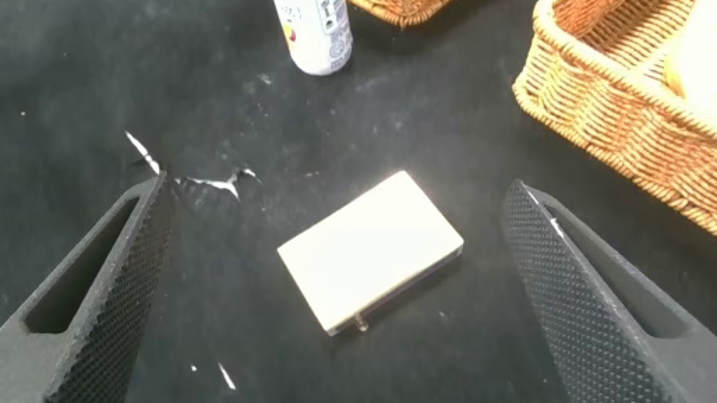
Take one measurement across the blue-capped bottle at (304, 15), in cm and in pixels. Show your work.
Real span ≈ 4.7 cm
Opposite edges: (281, 20), (346, 7)
Span in pixels = √((346 - 281)² + (20 - 7)²) = 66 px
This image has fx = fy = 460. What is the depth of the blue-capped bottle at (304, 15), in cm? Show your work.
Distance = focal length · real span / span in pixels = 460 · 4.7 / 66 = 32.8 cm
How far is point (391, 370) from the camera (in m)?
0.258
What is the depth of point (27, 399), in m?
0.065
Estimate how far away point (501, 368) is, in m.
0.246
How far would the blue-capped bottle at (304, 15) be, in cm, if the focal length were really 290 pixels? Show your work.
Distance = focal length · real span / span in pixels = 290 · 4.7 / 66 = 20.7 cm
